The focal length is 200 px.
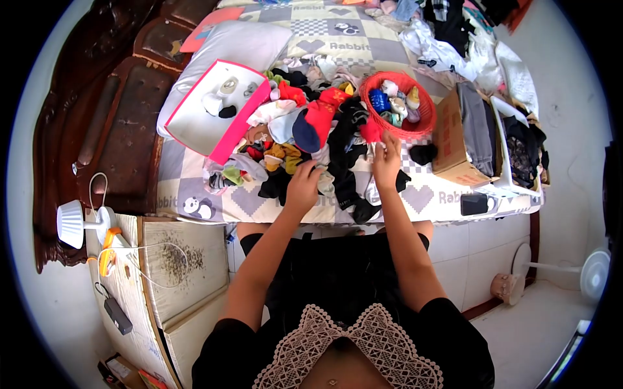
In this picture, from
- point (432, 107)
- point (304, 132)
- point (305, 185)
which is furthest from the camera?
point (432, 107)

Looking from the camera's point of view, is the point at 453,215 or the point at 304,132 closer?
the point at 304,132

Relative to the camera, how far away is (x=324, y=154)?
594 mm

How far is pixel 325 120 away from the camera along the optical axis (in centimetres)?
55.9

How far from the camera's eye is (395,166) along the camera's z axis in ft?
1.40

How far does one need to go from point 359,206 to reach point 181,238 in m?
0.64

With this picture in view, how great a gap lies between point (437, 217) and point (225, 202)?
29.62 inches

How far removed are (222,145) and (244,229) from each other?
0.940 ft

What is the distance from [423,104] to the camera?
0.62 meters

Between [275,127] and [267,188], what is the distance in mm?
189

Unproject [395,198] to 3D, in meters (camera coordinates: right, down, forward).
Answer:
(0.182, 0.014, 0.415)

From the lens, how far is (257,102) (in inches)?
21.96

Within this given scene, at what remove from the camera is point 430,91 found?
0.68 meters

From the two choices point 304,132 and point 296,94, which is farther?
point 296,94

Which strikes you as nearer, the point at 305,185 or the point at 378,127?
the point at 305,185

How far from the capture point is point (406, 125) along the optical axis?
666 millimetres

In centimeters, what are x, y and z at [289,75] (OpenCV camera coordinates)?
(-8.5, -42.9, 64.5)

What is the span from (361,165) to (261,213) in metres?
0.36

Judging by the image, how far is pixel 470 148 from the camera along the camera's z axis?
17.36 inches

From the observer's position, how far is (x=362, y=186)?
2.057 feet

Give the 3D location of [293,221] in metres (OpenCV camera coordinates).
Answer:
(-0.045, 0.069, 0.467)

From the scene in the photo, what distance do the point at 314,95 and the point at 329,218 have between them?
0.44 m

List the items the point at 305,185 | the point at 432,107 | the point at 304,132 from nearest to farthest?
the point at 305,185
the point at 304,132
the point at 432,107
